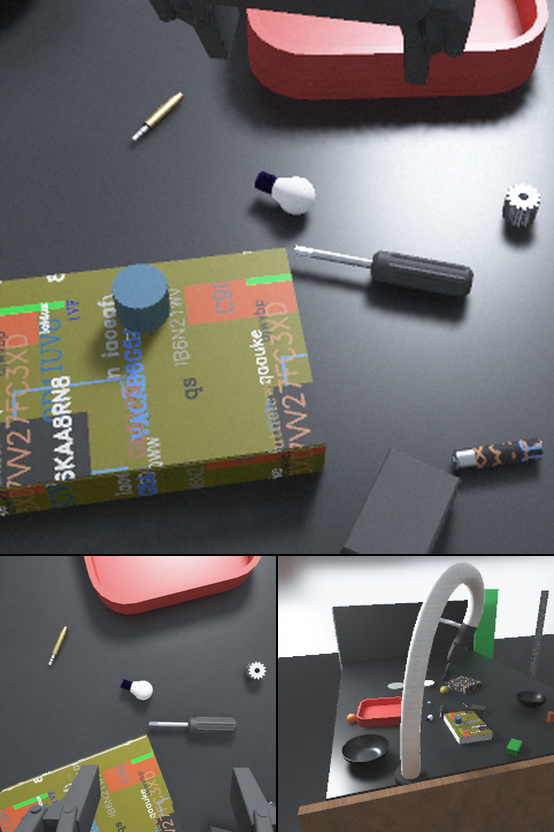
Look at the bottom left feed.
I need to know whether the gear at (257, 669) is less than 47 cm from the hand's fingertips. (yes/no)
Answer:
yes
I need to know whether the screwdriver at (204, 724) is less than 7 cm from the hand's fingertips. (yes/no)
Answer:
no
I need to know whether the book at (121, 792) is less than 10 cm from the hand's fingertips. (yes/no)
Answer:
no
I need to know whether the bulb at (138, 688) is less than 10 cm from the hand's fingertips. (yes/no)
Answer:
no
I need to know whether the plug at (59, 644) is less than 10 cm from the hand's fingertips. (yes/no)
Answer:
no
